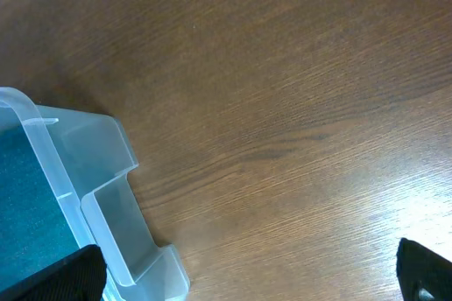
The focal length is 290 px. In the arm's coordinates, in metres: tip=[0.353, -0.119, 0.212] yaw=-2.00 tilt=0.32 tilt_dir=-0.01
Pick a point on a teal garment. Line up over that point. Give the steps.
Teal garment: pixel (17, 234)
Where the gripper would land: (267, 161)
Gap right in the picture ≈ -0.223 m
Gap up in the picture ≈ -0.060 m
Picture right, in the arm's axes = (cos(yaw), sin(yaw)) = (cos(-2.00), sin(-2.00)) = (-0.416, -0.909)
Picture up, in the arm's axes = (-sin(yaw), cos(yaw)) = (0.909, -0.416)
Move = gap right · picture right + gap up · picture up = -0.223 · (-0.416, -0.909) + (-0.060) · (0.909, -0.416) = (0.038, 0.228) m
New position = tip + move = (0.353, -0.119) + (0.038, 0.228) = (0.391, 0.109) m
Distance to move = √(0.038² + 0.228²) = 0.231 m
Lined up already (within 0.02 m)? 0.231 ≥ 0.02, so no
